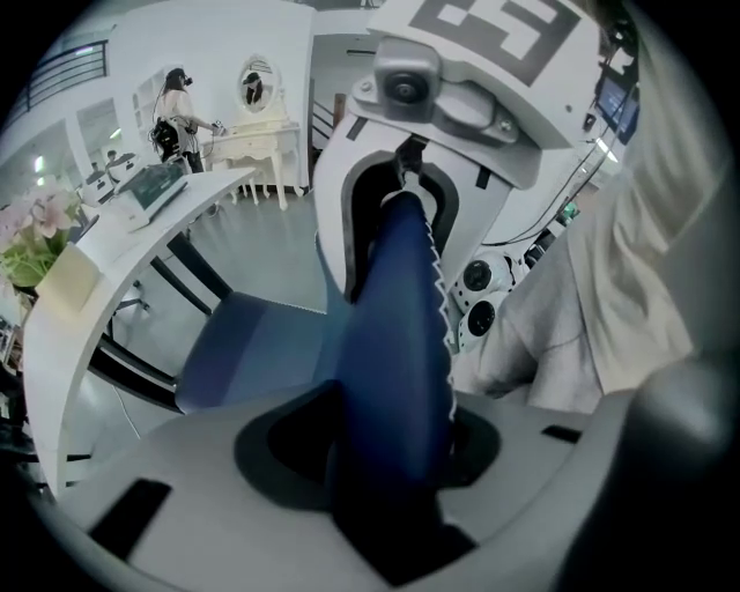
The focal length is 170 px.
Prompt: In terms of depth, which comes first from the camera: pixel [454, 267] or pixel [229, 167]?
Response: Going with pixel [454, 267].

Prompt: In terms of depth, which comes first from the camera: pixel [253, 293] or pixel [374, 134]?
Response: Going with pixel [374, 134].

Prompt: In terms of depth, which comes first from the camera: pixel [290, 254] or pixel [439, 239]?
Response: Going with pixel [439, 239].

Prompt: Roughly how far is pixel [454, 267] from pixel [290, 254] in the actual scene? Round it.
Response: Looks like 130 centimetres.

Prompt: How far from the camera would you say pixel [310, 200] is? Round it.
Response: About 166 centimetres.

